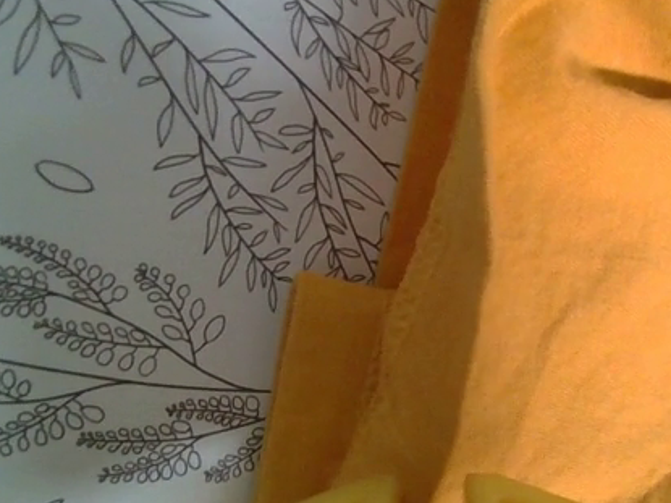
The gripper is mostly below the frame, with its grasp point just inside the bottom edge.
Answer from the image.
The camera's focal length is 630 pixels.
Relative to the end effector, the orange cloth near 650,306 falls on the right.
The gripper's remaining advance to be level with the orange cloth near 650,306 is 4.7 centimetres.
